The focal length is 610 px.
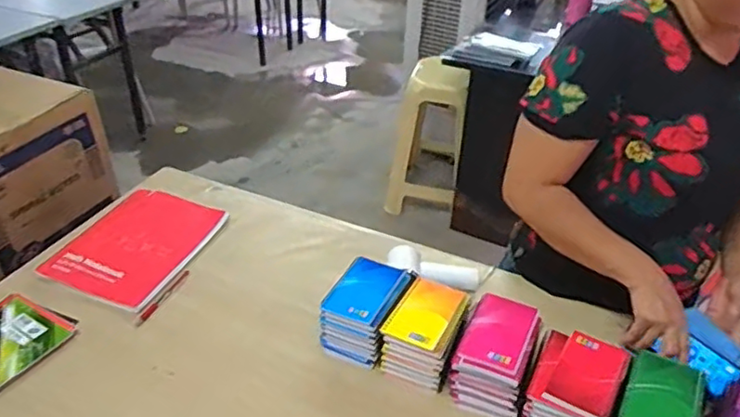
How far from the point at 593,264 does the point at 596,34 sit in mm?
366

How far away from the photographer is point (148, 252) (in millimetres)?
1204

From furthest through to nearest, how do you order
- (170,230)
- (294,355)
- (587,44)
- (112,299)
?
(170,230), (112,299), (294,355), (587,44)

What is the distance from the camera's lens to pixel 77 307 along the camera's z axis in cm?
109.3

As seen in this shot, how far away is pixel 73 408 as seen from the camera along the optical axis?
3.033ft

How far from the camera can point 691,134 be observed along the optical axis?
93.3 centimetres

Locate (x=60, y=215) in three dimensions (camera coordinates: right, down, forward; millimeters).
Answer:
(-708, 17, 1401)

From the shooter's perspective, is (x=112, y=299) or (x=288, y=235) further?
(x=288, y=235)

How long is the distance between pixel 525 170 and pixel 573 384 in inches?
14.05

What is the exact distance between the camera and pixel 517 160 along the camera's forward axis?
3.361ft

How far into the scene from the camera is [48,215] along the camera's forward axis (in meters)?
1.374

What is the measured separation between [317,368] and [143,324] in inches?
12.86

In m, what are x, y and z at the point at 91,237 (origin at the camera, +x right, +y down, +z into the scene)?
(-0.558, 0.058, 1.224)

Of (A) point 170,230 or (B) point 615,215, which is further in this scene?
(A) point 170,230

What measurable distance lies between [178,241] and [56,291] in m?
0.237

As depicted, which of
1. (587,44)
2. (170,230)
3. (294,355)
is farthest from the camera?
(170,230)

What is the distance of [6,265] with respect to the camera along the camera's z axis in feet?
4.334

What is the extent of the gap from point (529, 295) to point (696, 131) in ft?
1.439

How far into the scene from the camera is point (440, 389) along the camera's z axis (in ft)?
3.044

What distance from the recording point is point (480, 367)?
0.879 metres

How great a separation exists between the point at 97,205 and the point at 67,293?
40.1cm

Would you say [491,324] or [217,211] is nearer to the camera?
[491,324]

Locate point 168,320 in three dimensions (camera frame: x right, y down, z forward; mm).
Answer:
(-355, 198, 1073)
